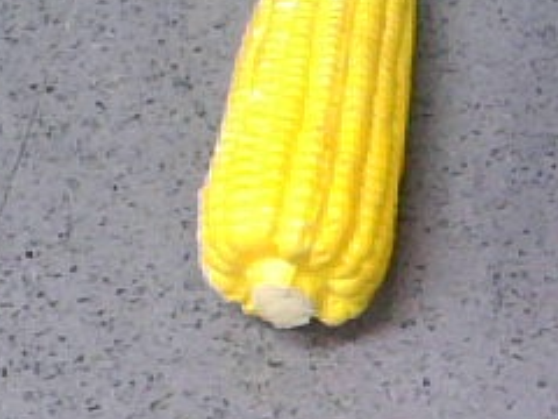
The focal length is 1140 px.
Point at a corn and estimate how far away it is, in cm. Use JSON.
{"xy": [305, 166], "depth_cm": 28.3}
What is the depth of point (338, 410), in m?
0.294
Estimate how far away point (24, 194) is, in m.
0.331
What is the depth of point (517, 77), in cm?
36.5
